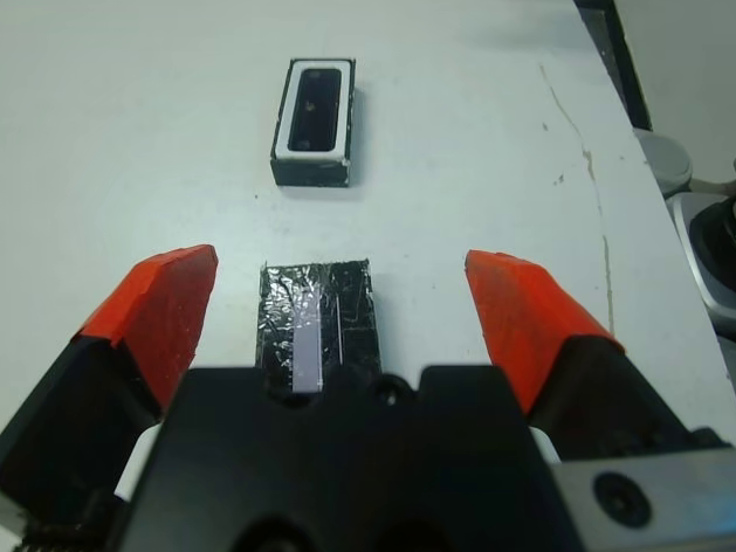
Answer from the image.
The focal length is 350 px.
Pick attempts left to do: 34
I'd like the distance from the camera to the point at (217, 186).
roughly 23.3 centimeters
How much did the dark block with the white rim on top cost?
The photo can't tell us what that block cost.
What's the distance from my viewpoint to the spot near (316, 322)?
roughly 15.5 centimeters
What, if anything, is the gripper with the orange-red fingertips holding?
Nothing; its fingers are open
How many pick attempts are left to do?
34 pick attempts
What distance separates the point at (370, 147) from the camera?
roughly 24.8 centimeters
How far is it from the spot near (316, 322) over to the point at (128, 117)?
roughly 24.7 centimeters
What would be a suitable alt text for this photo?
An open gripper with orange-red fingertips above a white surface with two dark, box-like objects on it.
